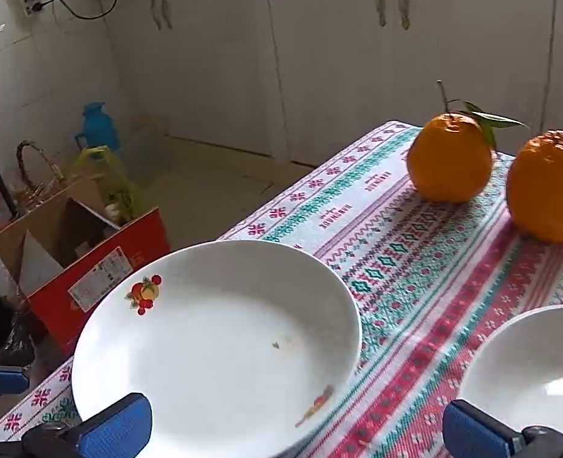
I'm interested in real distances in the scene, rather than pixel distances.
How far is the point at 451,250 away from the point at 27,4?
1.706m

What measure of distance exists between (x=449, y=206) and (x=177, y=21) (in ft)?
4.441

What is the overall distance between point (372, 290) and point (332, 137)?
1.061m

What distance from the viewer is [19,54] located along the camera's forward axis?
4.681 ft

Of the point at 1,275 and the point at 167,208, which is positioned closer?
the point at 1,275

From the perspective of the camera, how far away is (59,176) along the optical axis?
1318 millimetres

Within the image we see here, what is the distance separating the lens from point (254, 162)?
62.65 inches

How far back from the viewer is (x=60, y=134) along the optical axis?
1.665 m

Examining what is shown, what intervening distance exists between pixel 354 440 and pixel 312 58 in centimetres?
114.9

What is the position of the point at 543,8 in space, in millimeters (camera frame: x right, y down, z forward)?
(536, -488, 757)

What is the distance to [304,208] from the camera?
0.417m

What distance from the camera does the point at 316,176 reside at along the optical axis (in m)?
0.471

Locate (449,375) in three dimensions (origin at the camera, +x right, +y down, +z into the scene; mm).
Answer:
(105, 90, 259)

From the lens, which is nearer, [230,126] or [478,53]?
[478,53]

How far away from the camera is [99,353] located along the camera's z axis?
11.08 inches

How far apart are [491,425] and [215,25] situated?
1463 millimetres

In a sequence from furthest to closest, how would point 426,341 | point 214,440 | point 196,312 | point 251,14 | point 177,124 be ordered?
point 177,124 > point 251,14 > point 196,312 > point 426,341 > point 214,440

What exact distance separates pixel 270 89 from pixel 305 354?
47.54 inches

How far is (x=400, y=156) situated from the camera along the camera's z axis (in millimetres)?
485

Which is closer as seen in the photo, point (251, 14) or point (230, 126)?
point (251, 14)

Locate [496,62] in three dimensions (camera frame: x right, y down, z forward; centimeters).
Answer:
(47.8, -39.5, 90.1)

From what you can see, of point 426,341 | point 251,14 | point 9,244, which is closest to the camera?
point 426,341

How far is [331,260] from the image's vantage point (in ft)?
1.185
